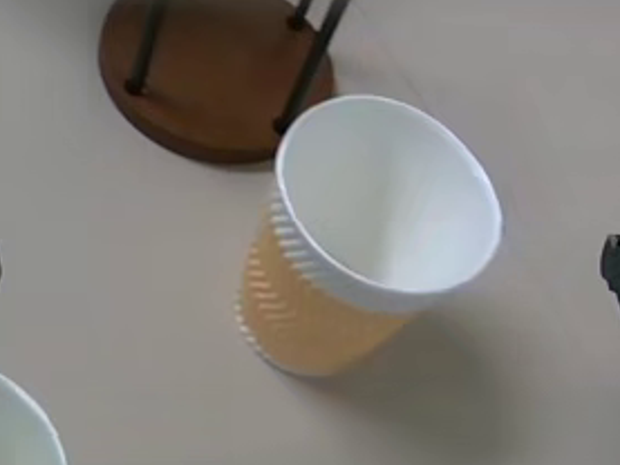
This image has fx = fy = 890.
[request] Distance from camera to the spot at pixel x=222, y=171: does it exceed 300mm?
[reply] yes
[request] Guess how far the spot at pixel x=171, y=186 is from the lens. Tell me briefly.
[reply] Roughly 350mm from the viewpoint.
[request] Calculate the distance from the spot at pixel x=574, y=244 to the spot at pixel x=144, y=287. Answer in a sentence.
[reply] The distance is about 196mm.
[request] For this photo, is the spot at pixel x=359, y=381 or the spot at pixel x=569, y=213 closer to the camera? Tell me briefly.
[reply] The spot at pixel x=359, y=381, by the look of it.
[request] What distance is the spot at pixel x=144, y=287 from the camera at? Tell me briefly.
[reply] 324mm.
